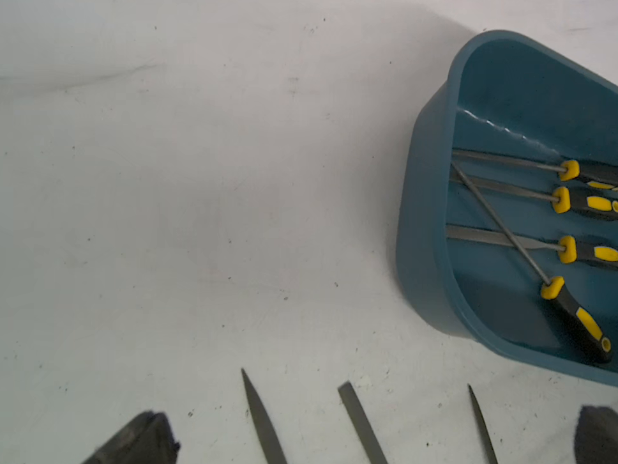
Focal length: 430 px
Operator: Which is nearest the camera out of the point at (494, 50) and the point at (3, 264)?
Robot: point at (3, 264)
Operator: Is the point at (149, 100) out past 10 centimeters from the camera?
Robot: Yes.
Operator: Figure out whether the point at (113, 286) or the point at (615, 456) is nearer the camera.
Robot: point at (615, 456)
